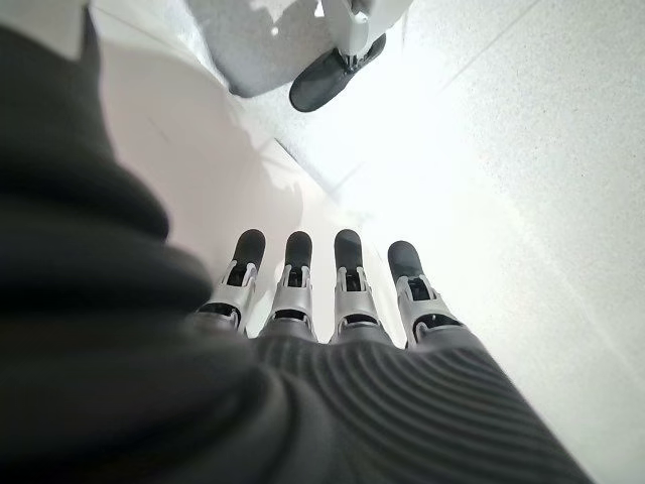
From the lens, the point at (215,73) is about 0.522 m away.
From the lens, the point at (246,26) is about 0.496 m away.
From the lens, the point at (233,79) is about 0.522 m away.
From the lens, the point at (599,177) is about 0.525 m away.
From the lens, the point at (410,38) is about 0.480 m away.
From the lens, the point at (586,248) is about 0.568 m away.
